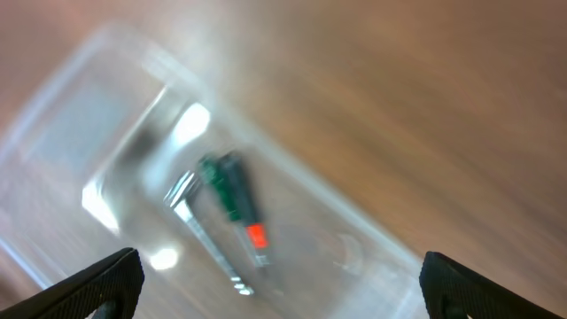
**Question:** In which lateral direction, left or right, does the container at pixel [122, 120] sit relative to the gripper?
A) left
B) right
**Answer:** A

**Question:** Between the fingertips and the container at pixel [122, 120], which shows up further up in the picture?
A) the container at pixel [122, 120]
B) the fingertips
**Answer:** A

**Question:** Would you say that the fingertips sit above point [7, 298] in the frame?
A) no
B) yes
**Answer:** B

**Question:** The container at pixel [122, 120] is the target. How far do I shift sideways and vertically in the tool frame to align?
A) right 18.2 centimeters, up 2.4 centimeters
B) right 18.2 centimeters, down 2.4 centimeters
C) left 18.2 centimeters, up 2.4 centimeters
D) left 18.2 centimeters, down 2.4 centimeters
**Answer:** D

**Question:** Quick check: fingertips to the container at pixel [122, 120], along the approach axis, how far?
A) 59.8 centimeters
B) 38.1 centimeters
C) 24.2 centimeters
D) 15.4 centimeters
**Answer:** C

